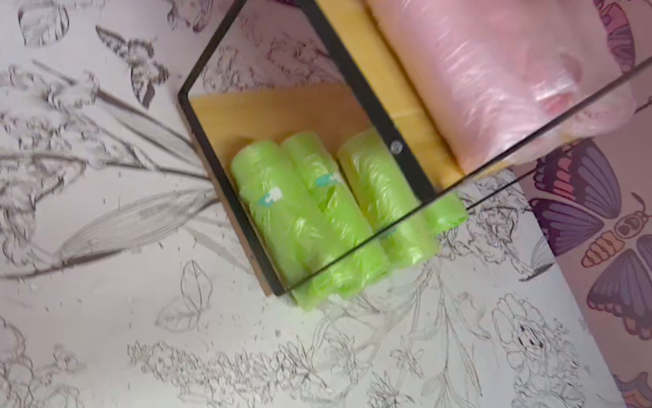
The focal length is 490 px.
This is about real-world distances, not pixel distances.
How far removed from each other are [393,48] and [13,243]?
0.973 feet

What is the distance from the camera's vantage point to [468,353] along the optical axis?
56.9 cm

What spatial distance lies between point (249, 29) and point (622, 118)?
371 millimetres

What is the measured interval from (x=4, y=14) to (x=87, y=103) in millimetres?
107

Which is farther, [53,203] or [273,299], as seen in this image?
[273,299]

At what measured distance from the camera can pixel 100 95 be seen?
0.413 m

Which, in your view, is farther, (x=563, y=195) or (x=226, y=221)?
(x=563, y=195)

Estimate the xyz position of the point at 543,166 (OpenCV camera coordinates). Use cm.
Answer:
(30.3, -4.9, 86.4)

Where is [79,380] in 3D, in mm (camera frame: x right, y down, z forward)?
(-164, 111, 291)

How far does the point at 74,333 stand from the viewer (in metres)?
0.302

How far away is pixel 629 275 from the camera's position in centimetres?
77.2

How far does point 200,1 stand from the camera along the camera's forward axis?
22.48 inches

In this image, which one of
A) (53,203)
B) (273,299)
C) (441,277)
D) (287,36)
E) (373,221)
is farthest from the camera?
(287,36)

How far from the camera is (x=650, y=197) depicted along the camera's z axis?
30.13 inches

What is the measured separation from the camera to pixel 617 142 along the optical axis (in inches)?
31.55

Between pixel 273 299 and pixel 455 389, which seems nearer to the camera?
pixel 273 299

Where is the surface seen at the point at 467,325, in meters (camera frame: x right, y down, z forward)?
(0.141, 0.125, 0.590)

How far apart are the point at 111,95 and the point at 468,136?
11.64 inches

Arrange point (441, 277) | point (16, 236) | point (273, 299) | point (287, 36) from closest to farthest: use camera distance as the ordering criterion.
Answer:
1. point (16, 236)
2. point (273, 299)
3. point (441, 277)
4. point (287, 36)

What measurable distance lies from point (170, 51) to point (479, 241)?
0.439 m

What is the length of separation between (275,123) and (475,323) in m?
0.304

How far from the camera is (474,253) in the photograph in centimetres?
66.9

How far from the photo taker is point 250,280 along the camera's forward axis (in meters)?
0.426
